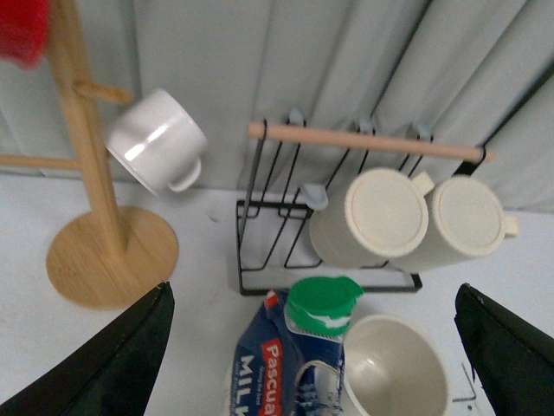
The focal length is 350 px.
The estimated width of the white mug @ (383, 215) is 106 millimeters.
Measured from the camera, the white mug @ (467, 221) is 297 millimeters away.
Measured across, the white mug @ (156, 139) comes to 90 millimeters.
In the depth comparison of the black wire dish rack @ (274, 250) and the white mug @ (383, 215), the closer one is the white mug.
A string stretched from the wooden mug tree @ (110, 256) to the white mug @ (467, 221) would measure 343 millimeters.
